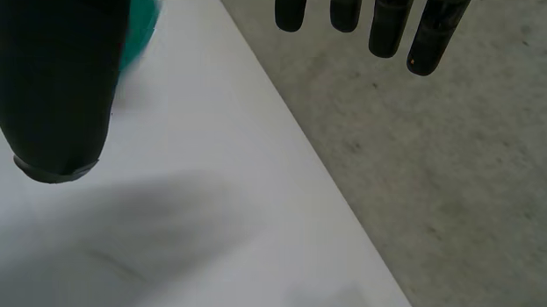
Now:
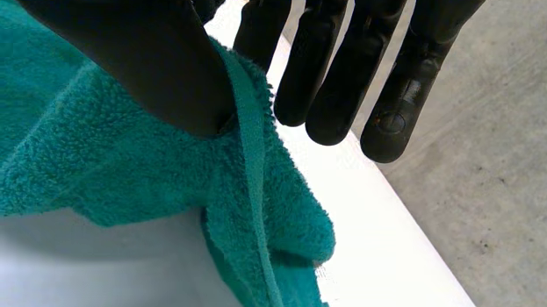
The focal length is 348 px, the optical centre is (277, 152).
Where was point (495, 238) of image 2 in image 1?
[365, 138]
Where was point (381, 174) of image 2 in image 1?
[270, 81]
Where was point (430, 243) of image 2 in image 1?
[310, 145]
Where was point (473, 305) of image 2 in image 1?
[342, 198]
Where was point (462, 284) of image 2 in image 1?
[334, 181]
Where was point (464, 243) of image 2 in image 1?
[339, 144]
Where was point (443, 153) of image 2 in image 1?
[328, 60]
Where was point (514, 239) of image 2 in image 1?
[380, 139]
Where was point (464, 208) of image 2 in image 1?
[341, 112]
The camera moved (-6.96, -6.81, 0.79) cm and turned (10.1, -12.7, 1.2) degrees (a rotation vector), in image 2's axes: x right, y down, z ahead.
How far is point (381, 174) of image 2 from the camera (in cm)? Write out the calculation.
In image 1: (270, 81)
Lens distortion: small
Without the rotation = (270, 81) rotated by (-10.1, 12.7, -1.2) degrees = (347, 142)
Disparity in x = 347 − 381 = -34 px
Pixels from centre = 347 − 277 = 70 px
Depth = (focal length × move right − pixels from centre × move ahead) ÷ disparity = (348 × (-6.96) − 70 × 0.79) ÷ (-34) = (-2422.08 − 55.3) ÷ (-34) = -2477.38 ÷ (-34) = 72.9 cm
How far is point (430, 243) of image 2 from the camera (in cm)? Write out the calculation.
In image 1: (310, 145)
Lens distortion: small
Without the rotation = (310, 145) rotated by (-10.1, 12.7, -1.2) degrees = (392, 207)
Disparity in x = 392 − 430 = -38 px
Pixels from centre = 392 − 277 = 115 px
Depth = (focal length × move right − pixels from centre × move ahead) ÷ disparity = (348 × (-6.96) − 115 × 0.79) ÷ (-38) = (-2422.08 − 90.85) ÷ (-38) = -2512.93 ÷ (-38) = 66.1 cm
